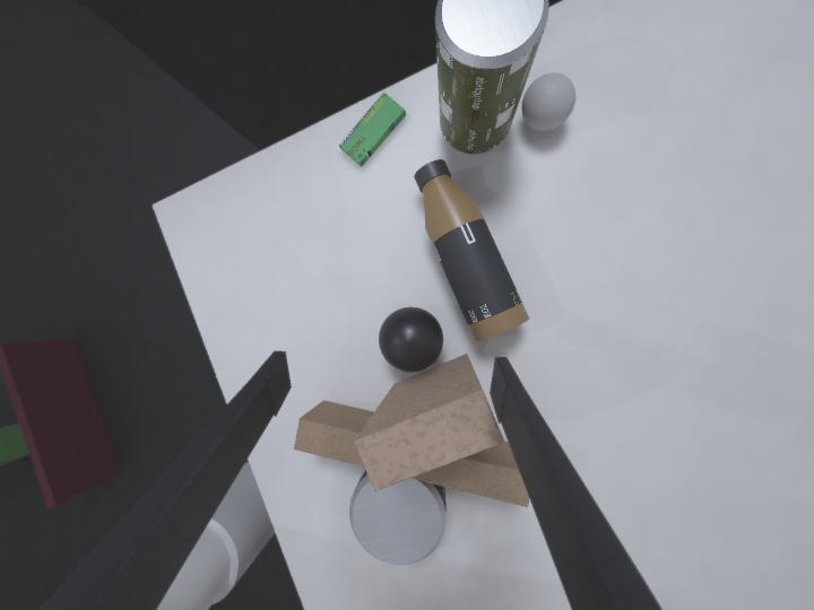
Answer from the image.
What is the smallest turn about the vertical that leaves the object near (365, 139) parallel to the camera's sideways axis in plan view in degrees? 47
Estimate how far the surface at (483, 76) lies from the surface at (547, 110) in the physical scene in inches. 4
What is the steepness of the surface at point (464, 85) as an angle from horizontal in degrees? 90
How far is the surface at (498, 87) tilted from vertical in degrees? 0
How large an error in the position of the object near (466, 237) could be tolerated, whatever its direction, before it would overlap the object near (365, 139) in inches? 2
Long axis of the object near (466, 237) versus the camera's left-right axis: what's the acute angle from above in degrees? 66
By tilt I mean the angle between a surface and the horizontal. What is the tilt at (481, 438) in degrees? 0
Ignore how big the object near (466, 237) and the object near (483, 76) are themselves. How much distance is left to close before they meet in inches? 1
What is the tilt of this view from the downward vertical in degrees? 7
